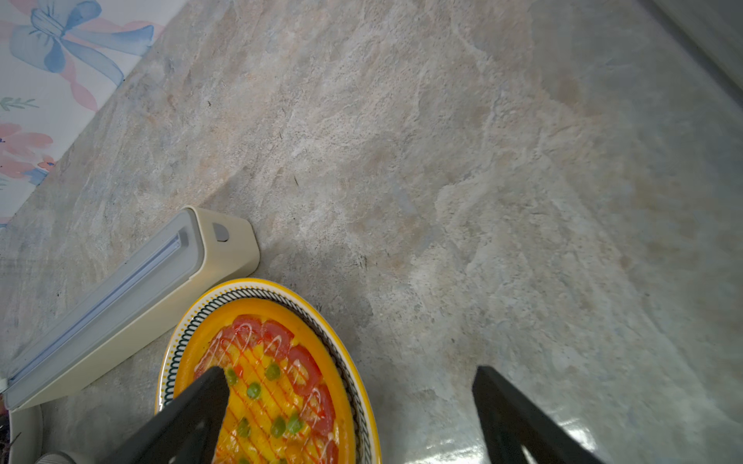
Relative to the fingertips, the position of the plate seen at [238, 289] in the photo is higher.
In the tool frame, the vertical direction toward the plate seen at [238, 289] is down.
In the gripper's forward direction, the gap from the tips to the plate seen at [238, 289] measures 10.4 cm.
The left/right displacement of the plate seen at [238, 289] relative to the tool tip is 9.5 cm left.
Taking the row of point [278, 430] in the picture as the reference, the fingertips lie above it.
